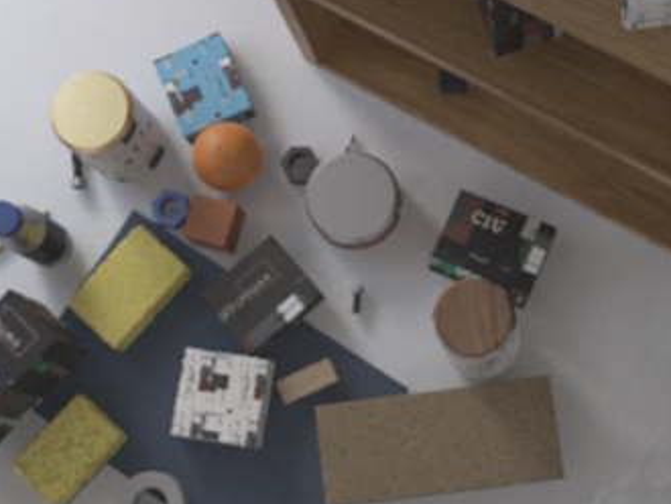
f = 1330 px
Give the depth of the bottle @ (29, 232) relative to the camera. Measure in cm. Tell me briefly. The depth is 115.5cm.
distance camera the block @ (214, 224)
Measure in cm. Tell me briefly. Looks like 118.6cm.
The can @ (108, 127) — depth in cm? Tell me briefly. That's 114.4cm.
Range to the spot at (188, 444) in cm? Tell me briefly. 118.9cm, roughly.
